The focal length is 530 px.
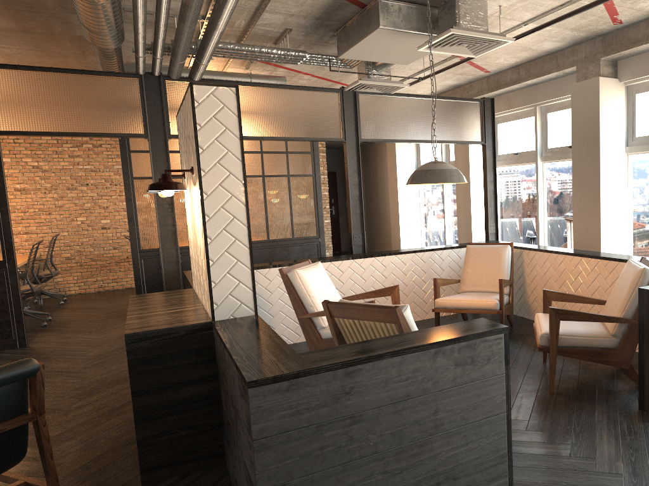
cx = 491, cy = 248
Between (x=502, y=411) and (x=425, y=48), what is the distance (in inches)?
128

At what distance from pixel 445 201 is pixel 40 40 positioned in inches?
234

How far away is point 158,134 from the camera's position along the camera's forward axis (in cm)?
524

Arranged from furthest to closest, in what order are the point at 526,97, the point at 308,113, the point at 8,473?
1. the point at 526,97
2. the point at 308,113
3. the point at 8,473

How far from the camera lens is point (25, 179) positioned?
27.3 feet

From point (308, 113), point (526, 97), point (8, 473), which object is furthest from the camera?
point (526, 97)

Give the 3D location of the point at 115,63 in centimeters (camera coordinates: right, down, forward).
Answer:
(-355, -174, 495)

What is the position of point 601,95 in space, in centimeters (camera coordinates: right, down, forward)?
(119, -168, 577)

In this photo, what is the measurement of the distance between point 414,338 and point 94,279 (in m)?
9.05

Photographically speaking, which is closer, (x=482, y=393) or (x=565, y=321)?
(x=482, y=393)

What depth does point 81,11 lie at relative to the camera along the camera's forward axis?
11.6 feet

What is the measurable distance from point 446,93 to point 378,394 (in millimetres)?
7162

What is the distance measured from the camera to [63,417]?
3.72 m

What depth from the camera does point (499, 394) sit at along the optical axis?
2.58 m

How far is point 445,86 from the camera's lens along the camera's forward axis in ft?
26.8

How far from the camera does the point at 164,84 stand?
5218 millimetres

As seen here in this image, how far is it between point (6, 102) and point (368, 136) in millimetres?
3291

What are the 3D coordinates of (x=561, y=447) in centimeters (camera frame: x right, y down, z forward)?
(41, 115, 305)

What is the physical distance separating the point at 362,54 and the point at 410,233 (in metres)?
5.79

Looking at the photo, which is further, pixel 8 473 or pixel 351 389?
pixel 8 473

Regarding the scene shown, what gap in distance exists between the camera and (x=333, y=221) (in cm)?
1355

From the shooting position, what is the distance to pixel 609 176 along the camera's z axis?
5.93 meters

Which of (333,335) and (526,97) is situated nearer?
(333,335)
